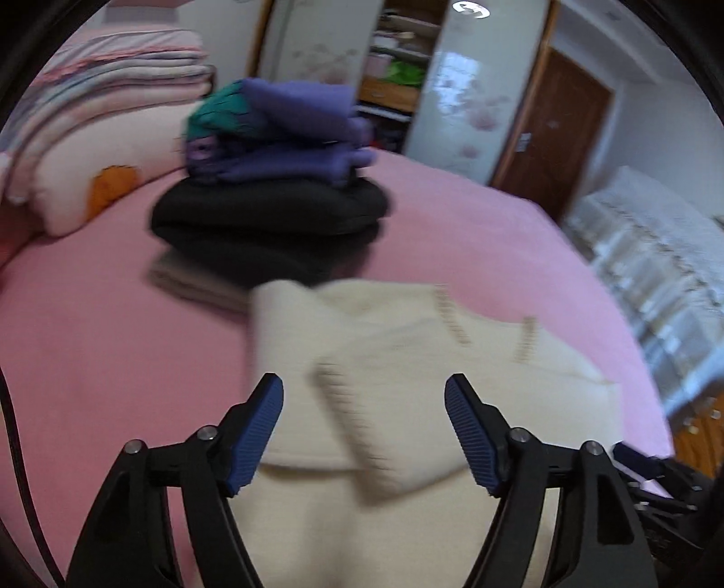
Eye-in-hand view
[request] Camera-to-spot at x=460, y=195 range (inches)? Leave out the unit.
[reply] 36.9
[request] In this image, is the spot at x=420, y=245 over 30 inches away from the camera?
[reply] no
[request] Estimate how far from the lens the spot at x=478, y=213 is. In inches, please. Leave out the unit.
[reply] 32.4
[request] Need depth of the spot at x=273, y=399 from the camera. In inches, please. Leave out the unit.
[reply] 3.9
